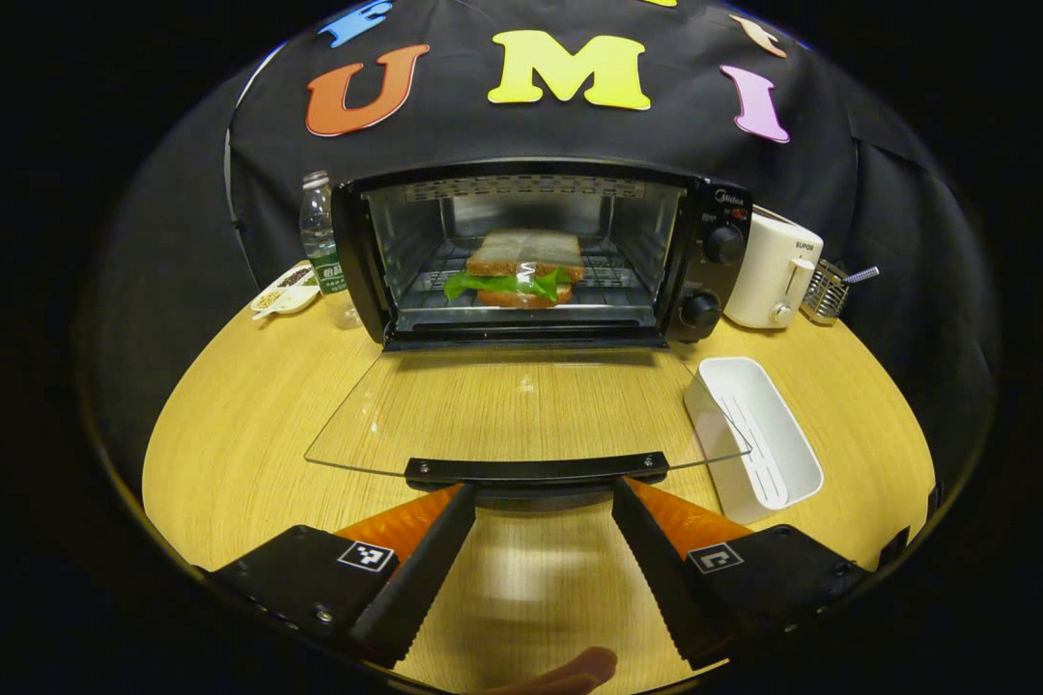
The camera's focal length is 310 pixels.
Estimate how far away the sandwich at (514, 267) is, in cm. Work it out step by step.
True size ≈ 10.3 cm
Edges: (466, 265), (583, 272)
Size in the image = √((583 − 466)² + (272 − 265)²) = 117 px
Depth = focal length × true size / size in the image = 310 × 10.3 / 117 = 27.3 cm
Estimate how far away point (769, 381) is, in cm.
20.2
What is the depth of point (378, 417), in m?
0.226
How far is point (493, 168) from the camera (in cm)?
16.5
